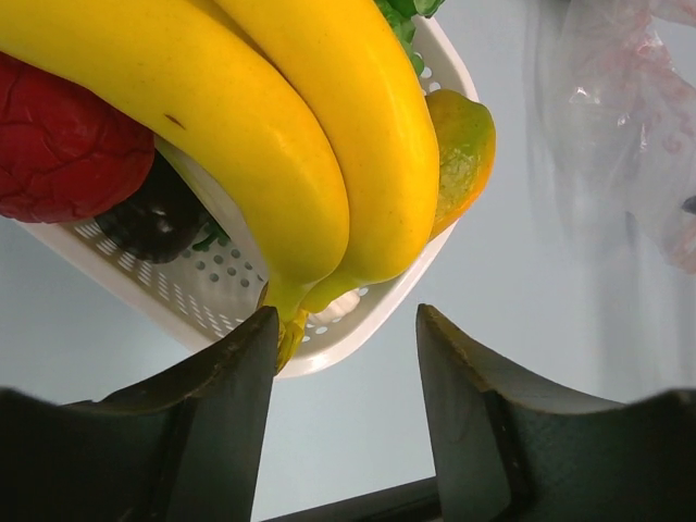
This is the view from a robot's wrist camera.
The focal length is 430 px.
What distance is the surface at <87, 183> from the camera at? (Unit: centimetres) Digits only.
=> 14.4
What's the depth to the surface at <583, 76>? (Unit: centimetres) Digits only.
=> 46.9
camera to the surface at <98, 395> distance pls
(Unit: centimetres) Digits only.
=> 24.8
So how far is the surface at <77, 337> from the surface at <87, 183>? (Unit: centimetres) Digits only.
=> 14.2
